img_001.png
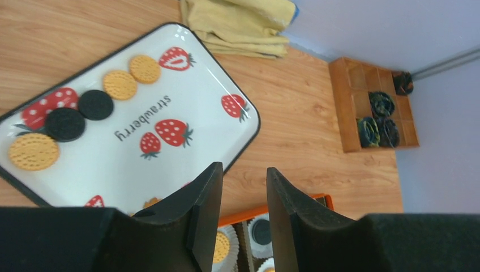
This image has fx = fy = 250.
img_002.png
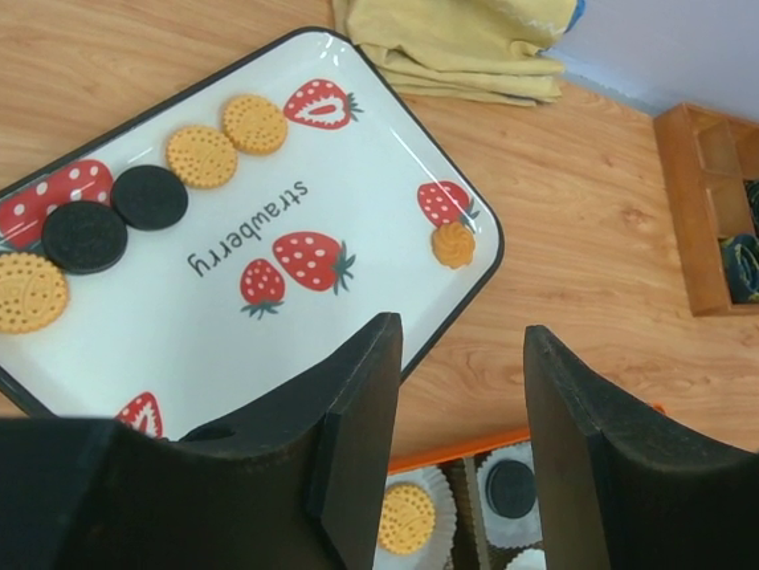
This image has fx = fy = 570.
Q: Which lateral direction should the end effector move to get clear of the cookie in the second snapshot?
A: right
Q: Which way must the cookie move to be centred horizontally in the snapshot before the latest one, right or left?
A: right
